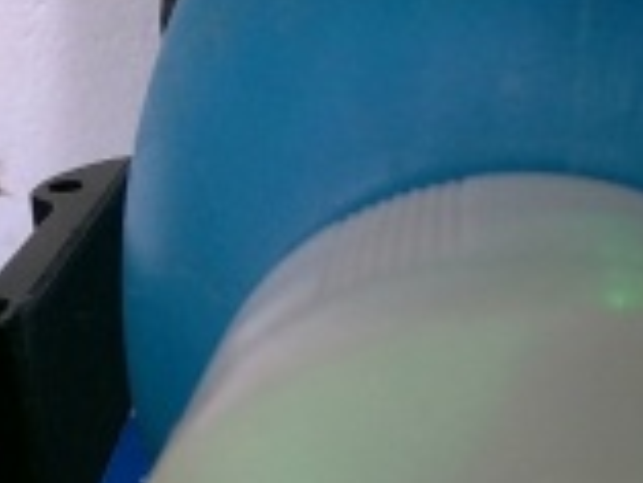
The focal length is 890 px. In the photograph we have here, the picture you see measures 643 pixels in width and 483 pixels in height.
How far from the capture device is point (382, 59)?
78 mm

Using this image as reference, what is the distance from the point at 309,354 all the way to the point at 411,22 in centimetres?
3.1

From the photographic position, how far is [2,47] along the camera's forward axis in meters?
0.295

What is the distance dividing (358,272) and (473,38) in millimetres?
23

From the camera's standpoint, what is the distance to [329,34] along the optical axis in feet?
0.262

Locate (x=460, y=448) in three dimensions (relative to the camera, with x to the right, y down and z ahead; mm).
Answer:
(9, 13, 58)

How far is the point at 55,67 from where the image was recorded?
11.67 inches

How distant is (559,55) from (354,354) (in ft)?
0.105

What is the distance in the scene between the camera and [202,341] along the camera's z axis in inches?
3.56

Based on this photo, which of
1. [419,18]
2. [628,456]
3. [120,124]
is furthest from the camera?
[120,124]

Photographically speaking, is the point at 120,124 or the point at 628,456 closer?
the point at 628,456

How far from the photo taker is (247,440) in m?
0.063

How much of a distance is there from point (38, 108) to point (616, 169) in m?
0.260

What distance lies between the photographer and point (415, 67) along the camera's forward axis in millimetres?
77

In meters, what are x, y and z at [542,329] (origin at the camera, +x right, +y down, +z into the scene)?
(0.015, 0.006, 0.062)

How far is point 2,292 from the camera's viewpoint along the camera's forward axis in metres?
0.098

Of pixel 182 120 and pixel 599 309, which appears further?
pixel 182 120

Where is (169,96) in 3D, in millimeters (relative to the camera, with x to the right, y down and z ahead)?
(-15, -14, 88)

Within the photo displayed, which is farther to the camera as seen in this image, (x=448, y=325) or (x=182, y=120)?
(x=182, y=120)

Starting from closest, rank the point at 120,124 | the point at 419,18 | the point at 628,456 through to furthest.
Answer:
the point at 628,456 < the point at 419,18 < the point at 120,124

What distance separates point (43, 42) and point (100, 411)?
0.700 feet

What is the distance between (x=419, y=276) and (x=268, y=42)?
2.9cm

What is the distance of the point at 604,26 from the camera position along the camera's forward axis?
0.074 meters
